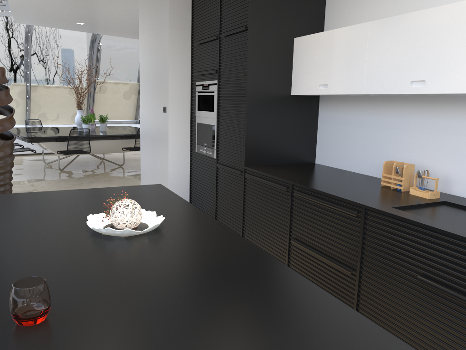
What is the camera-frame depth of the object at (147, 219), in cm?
183.7
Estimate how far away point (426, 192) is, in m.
2.634
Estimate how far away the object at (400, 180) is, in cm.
284.4
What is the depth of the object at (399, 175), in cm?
285.1
